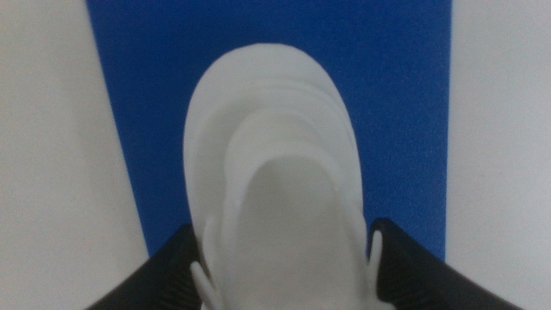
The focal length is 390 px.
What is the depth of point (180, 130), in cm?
13.6
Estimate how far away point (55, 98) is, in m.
0.133
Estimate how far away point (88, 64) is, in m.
0.130
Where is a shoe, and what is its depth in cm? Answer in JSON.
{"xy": [272, 162], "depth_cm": 14.0}
